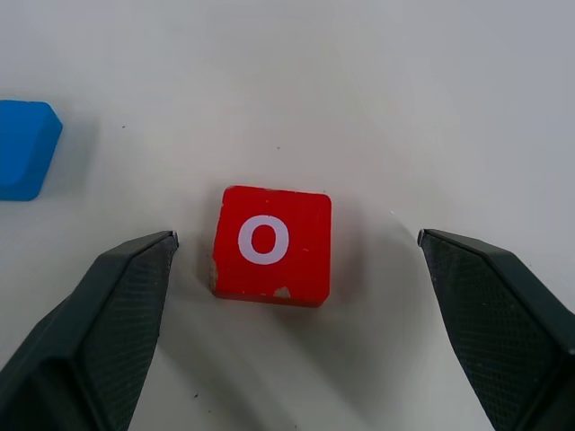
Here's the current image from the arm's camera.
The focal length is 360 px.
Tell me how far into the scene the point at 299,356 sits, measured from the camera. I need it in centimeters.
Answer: The camera is 9.8 cm from the point at 299,356.
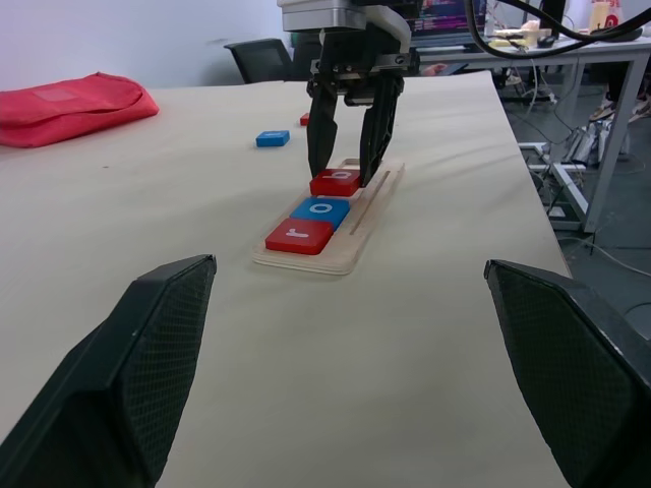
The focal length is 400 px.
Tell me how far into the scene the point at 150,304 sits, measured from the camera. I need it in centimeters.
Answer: The camera is 6.8 cm from the point at 150,304.
